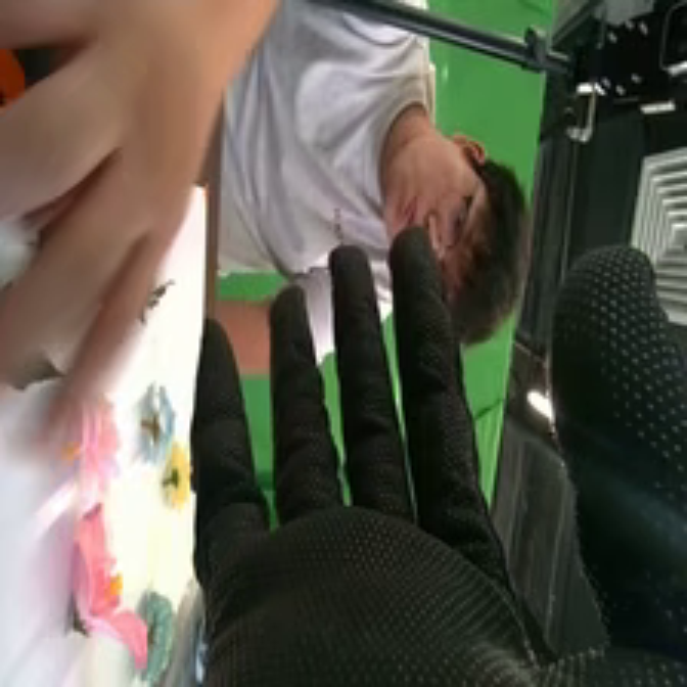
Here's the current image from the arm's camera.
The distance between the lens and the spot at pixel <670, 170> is 1987 mm.
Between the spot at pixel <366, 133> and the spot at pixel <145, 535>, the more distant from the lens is the spot at pixel <366, 133>.
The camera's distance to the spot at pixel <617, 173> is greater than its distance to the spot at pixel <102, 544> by 2093 mm.
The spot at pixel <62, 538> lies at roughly 208 mm from the camera.
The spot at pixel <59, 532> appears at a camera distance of 204 mm.
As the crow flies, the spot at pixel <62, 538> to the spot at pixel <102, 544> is 23 mm.
